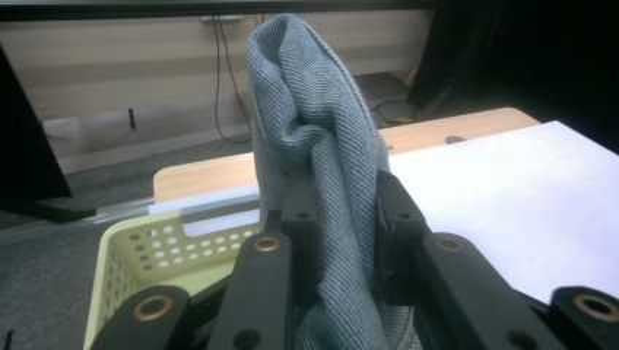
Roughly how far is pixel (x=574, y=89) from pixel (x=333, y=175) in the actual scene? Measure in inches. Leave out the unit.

51.4

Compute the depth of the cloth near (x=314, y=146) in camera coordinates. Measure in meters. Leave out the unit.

0.089

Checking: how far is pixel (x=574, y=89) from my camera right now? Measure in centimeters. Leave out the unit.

102.6

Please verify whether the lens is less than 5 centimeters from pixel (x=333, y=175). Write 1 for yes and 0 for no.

0

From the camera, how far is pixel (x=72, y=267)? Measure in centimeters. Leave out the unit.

99.9

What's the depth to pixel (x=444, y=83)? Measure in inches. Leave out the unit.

62.1

